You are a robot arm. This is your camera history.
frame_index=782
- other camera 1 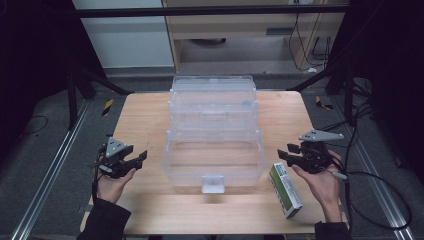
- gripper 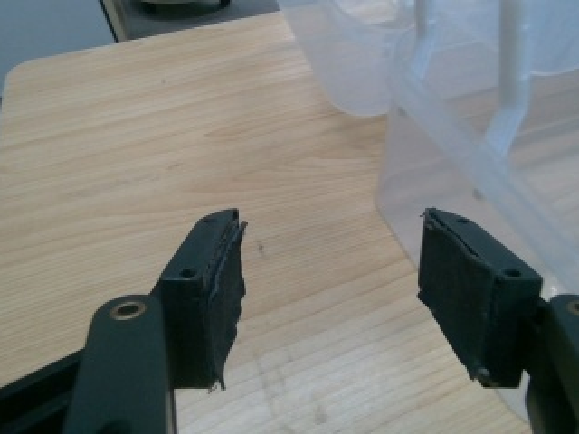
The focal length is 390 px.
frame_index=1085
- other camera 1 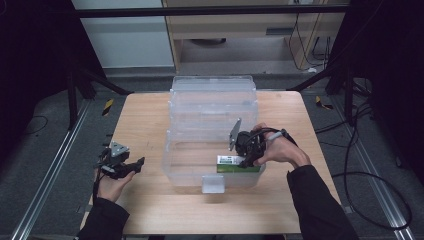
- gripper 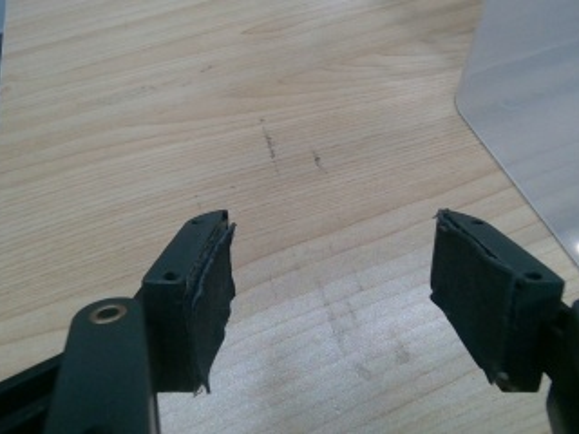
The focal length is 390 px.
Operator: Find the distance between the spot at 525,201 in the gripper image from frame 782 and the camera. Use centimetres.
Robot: 13.4 cm.
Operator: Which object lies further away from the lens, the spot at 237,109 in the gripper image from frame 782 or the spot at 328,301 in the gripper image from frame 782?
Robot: The spot at 237,109 in the gripper image from frame 782.
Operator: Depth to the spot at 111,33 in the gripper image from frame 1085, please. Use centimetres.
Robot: 27.3 cm.
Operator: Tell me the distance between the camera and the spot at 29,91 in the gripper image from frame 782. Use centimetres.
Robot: 35.8 cm.
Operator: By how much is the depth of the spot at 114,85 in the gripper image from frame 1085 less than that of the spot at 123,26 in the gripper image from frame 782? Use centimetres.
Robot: 106.5 cm.
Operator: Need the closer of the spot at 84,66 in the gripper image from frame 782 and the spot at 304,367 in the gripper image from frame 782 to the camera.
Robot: The spot at 304,367 in the gripper image from frame 782.
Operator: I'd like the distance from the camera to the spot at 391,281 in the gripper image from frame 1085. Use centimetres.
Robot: 16.5 cm.
